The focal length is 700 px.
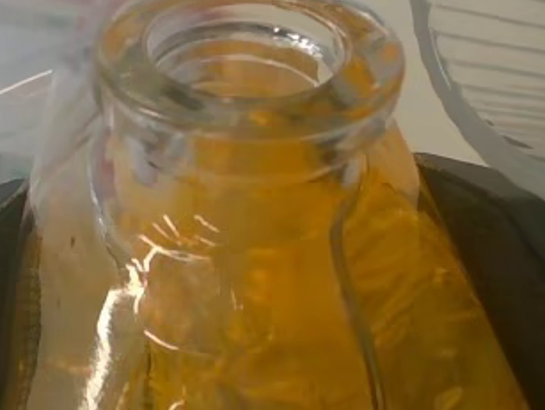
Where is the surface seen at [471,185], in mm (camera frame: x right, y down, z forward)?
(23, -3, 86)

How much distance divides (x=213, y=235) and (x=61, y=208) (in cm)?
1.9

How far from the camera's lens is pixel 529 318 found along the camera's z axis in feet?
0.246

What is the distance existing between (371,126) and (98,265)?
1.35 inches

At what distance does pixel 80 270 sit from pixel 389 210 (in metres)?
0.035

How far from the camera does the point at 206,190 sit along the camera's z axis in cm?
7.5

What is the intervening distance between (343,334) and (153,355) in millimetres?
19

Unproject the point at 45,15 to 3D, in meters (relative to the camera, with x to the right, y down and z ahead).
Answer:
(-0.109, -0.091, 0.316)

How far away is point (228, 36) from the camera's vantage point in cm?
9.0

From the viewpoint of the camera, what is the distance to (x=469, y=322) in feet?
0.258

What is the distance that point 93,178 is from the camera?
8.0cm

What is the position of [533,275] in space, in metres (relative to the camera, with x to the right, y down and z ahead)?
(0.025, 0.007, 0.075)

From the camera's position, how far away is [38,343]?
0.071 metres

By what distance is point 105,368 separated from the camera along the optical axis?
2.69 inches

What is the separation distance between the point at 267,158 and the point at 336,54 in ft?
0.073

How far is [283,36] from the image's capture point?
91mm

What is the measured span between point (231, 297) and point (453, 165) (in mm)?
35

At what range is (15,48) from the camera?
0.306 m
